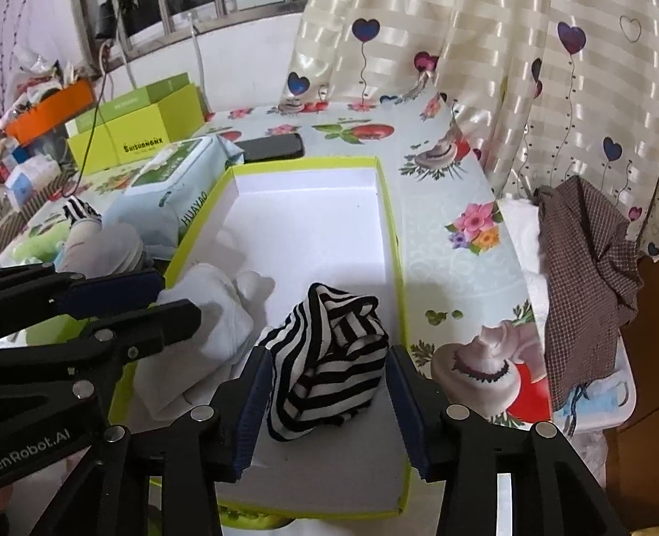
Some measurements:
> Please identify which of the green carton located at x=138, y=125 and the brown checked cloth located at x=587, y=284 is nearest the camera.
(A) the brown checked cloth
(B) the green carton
(A)
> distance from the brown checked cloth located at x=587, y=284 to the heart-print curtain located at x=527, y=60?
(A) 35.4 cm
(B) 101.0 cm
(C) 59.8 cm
(A)
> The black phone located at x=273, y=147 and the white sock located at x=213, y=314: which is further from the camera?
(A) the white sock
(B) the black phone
(B)
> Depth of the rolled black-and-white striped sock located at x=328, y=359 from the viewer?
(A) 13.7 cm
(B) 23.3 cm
(A)
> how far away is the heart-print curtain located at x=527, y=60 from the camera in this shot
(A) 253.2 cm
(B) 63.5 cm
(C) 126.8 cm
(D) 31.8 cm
(D)
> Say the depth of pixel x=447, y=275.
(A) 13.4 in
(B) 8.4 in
(B)
